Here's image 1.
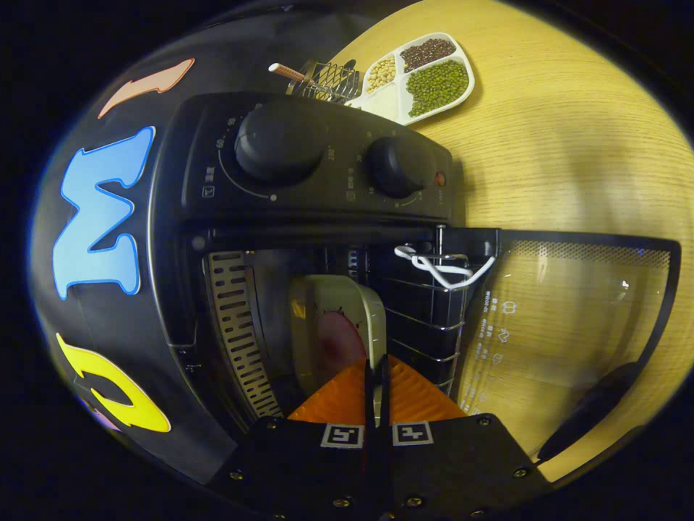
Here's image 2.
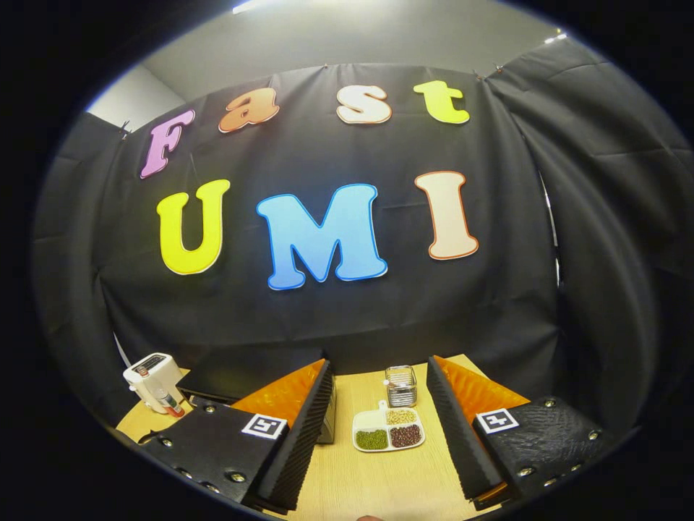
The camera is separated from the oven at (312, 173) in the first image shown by 8.8 cm.
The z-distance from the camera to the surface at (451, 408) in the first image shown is 7.2 cm.
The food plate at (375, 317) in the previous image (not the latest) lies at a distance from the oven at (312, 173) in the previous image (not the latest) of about 9.4 cm.
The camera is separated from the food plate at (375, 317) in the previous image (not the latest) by 13.1 cm.
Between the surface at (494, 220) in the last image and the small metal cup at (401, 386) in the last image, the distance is 63.1 cm.
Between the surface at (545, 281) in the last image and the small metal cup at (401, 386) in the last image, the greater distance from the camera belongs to the surface at (545, 281) in the last image.
